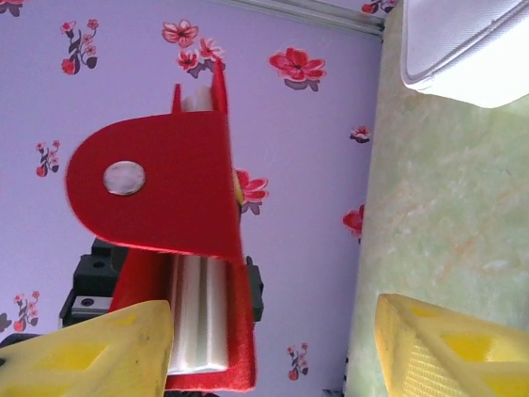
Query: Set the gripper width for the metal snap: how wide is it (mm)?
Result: approx. 10 millimetres
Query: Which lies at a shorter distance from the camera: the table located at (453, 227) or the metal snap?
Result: the metal snap
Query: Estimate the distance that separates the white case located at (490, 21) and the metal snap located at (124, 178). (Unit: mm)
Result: approx. 292 millimetres
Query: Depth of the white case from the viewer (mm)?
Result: approx. 270 millimetres
